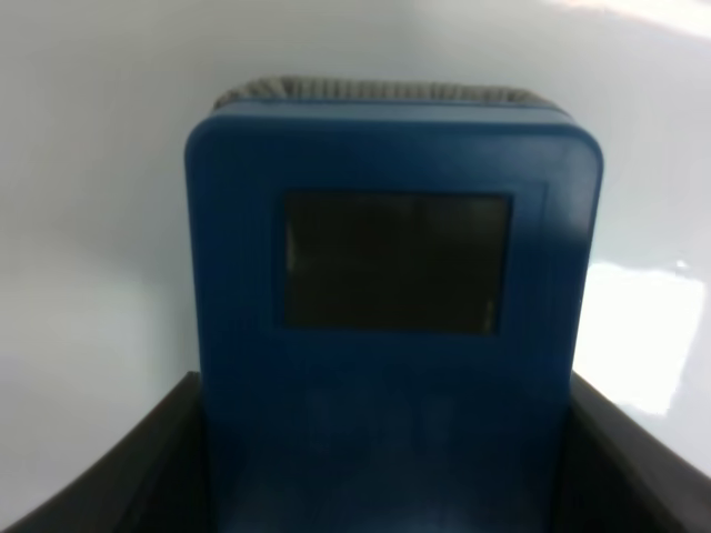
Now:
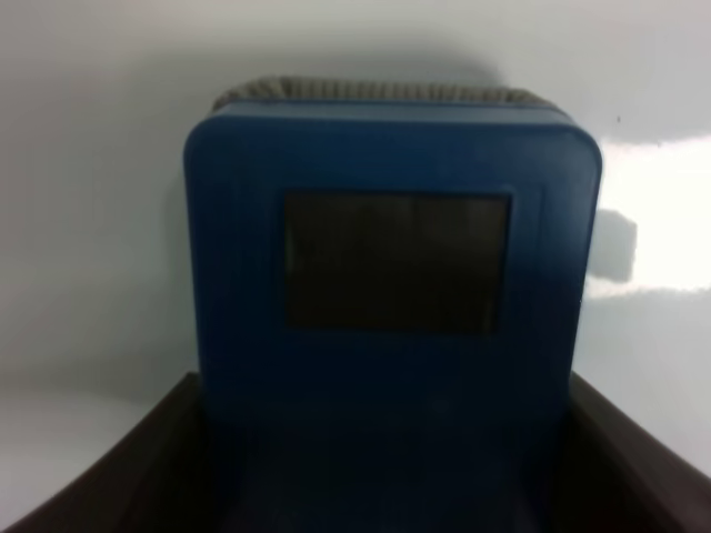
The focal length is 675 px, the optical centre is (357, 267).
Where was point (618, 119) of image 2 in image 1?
out of view
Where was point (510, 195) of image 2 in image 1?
moved
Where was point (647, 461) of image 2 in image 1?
on the gripper
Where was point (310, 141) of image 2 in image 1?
moved
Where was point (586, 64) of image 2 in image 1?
out of view
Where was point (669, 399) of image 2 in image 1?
out of view
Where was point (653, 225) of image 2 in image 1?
out of view
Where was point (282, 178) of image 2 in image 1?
moved
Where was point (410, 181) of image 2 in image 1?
moved
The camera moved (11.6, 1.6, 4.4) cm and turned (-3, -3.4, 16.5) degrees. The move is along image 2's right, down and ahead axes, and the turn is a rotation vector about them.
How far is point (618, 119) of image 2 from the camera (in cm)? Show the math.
In image 1: out of view, so can't triangulate
Estimated depth ≈ 11.9 cm
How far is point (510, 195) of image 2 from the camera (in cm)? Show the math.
In image 1: it moved, so can't triangulate
Estimated depth ≈ 9.6 cm
